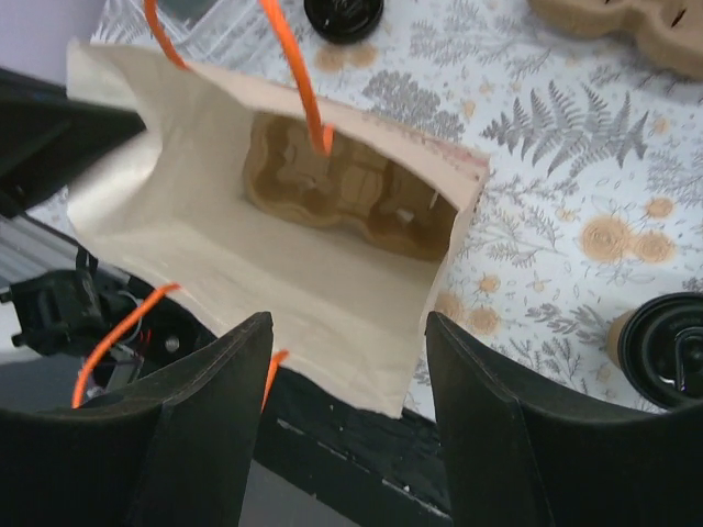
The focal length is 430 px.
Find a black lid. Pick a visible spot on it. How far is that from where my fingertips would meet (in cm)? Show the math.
Where the fingertips would meet: at (347, 323), depth ≈ 14.9 cm
Black lid: at (665, 349), depth ≈ 30.4 cm
Ahead = object depth − fingertip depth = 30.4 − 14.9 = 15.5 cm
Right of the fingertips ≈ 22.5 cm
Down from the fingertips ≈ 3.9 cm
Total distance = √(ahead² + right² + down²) = √(15.5² + 22.5² + 3.9²) = 27.6 cm
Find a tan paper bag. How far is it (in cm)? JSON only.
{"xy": [220, 253], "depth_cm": 30.2}
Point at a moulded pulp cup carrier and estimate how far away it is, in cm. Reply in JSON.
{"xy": [330, 192], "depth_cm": 40.8}
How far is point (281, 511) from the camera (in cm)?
47.6
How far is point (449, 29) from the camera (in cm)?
48.0
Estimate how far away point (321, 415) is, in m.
0.475
